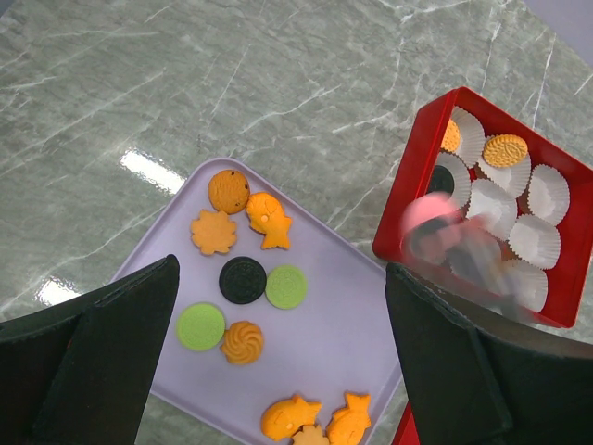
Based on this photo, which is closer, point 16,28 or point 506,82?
point 16,28

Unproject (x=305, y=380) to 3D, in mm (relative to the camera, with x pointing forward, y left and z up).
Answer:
(373, -10, -161)

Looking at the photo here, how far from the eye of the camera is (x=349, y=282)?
0.395m

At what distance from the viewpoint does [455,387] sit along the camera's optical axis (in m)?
0.084

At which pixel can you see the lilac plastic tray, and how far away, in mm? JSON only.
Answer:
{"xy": [343, 315], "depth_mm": 391}

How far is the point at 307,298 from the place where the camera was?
0.379 meters

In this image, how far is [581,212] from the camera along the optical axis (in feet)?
1.514

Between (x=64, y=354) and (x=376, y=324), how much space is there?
364 mm

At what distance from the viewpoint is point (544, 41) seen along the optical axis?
51.8 centimetres

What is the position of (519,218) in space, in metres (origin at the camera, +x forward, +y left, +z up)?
(0.452, -0.282, 0.008)

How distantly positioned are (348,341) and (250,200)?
0.184 m

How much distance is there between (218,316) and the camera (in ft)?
1.128

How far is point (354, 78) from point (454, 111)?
0.412 ft

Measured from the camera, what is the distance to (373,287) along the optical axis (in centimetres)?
40.4

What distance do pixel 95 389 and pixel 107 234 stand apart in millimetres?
269

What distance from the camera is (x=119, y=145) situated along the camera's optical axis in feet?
1.098

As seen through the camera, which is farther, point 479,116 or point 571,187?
point 571,187

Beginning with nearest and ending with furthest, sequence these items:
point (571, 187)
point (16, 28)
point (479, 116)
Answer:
1. point (16, 28)
2. point (479, 116)
3. point (571, 187)
